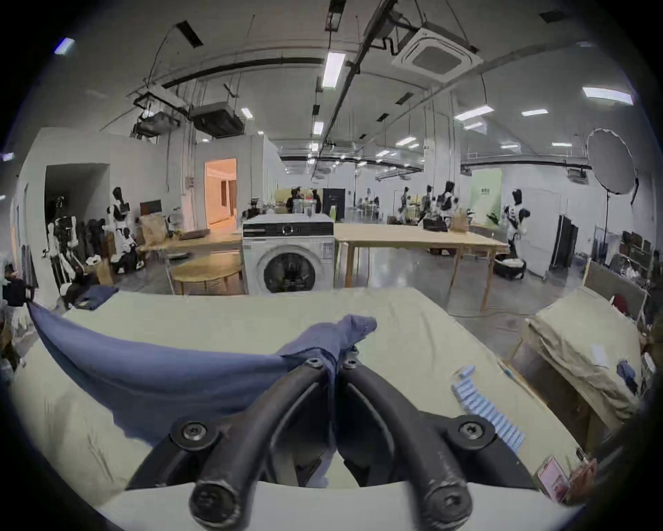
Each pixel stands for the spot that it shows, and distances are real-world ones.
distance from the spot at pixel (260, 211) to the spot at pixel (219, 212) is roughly 4.41 m
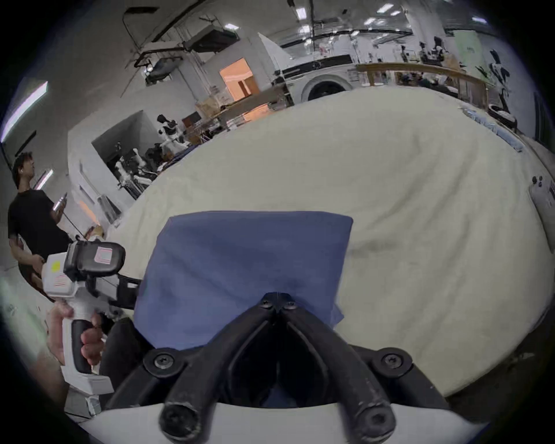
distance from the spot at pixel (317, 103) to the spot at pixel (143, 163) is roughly 3.40 m
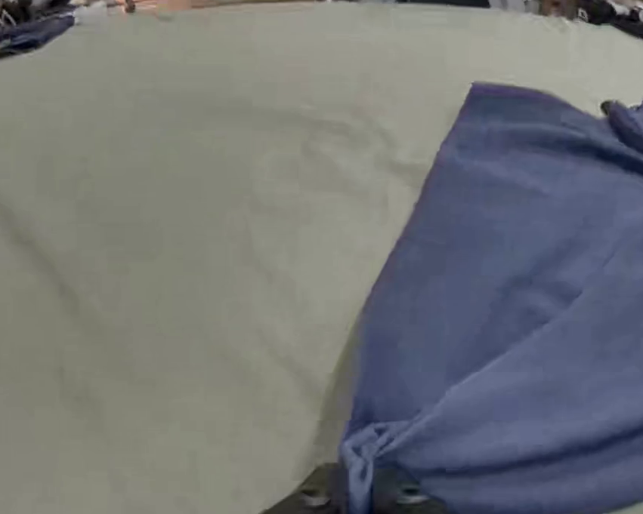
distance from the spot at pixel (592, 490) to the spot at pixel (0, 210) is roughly 0.41 m
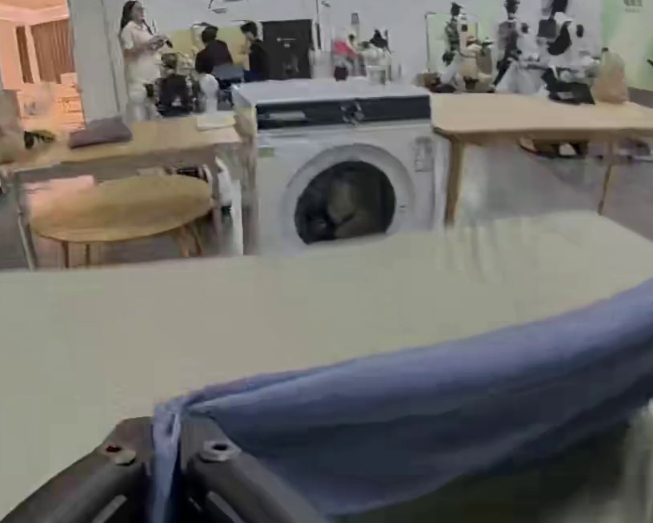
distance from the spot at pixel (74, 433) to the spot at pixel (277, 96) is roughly 1.11 m
